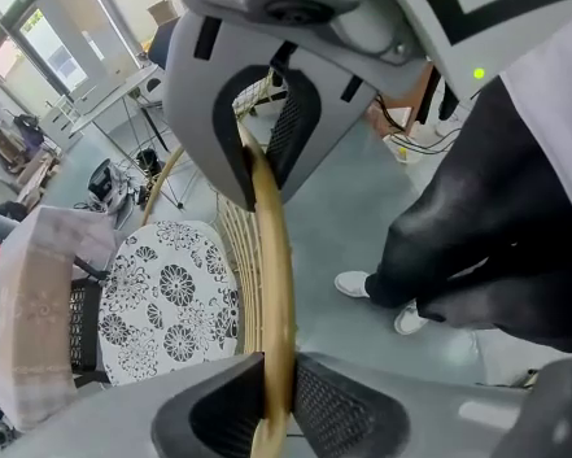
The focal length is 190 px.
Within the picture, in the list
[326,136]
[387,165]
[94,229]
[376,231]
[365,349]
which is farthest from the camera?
[387,165]

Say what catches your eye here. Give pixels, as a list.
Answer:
- thin tan rattan hoop (274, 254)

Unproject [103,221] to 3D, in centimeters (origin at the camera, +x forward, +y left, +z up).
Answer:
(50.5, 60.2, 4.7)

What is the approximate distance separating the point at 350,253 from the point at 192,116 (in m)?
0.857

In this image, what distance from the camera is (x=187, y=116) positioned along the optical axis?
77 millimetres

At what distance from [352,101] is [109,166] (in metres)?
1.932

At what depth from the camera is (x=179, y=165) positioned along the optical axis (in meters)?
1.294

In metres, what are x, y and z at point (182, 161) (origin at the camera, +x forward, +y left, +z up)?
(1.309, 0.743, 0.509)

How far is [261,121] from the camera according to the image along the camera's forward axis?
139.6 cm

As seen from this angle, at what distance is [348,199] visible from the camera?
38.60 inches

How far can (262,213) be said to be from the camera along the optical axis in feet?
0.398

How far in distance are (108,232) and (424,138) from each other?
200.9cm

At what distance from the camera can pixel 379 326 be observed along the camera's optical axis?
699mm

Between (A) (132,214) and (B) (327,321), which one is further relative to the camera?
(A) (132,214)

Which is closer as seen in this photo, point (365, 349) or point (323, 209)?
point (365, 349)

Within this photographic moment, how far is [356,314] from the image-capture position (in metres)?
0.732

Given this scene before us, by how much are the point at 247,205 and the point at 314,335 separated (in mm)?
743

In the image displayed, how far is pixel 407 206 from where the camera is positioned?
36.58 inches
